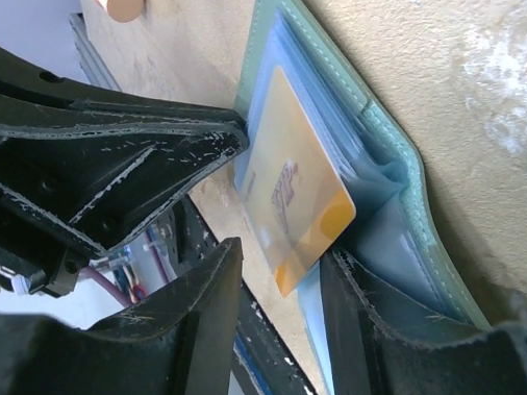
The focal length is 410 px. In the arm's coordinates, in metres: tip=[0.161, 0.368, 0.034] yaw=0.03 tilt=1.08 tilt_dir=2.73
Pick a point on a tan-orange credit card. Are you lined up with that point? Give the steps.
Tan-orange credit card: pixel (298, 203)
Where the gripper would land if lowered vertically: (290, 242)
Gap right in the picture ≈ 0.006 m
Gap up in the picture ≈ 0.020 m
Picture right, in the arm's axes = (cos(yaw), sin(yaw)) = (cos(0.03), sin(0.03)) = (1.000, 0.030)
Picture up, in the arm's axes = (-sin(yaw), cos(yaw)) = (-0.030, 1.000)
Move = gap right · picture right + gap up · picture up = 0.006 · (1.000, 0.030) + 0.020 · (-0.030, 1.000) = (0.005, 0.020) m
Goal = tip + move = (0.161, 0.368) + (0.005, 0.020) = (0.166, 0.388) m
Distance to move = √(0.005² + 0.020²) = 0.021 m
Lined up (within 0.02 m)? 0.021 ≥ 0.02, so no
